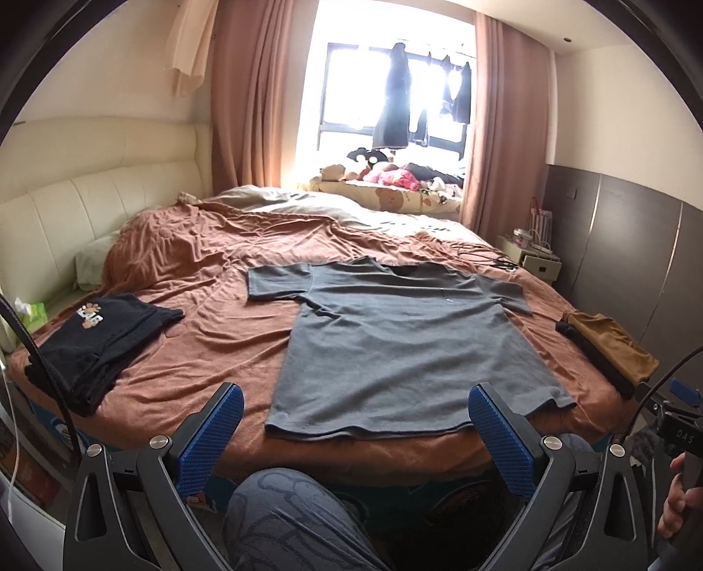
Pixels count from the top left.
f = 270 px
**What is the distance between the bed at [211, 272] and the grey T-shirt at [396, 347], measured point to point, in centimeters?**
59.7 centimeters

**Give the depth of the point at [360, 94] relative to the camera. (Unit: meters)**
1.981 meters

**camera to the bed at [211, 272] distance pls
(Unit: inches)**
29.2 inches

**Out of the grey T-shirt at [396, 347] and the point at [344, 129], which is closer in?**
the grey T-shirt at [396, 347]

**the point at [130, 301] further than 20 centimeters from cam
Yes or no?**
yes

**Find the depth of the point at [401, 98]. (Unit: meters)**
1.748 meters

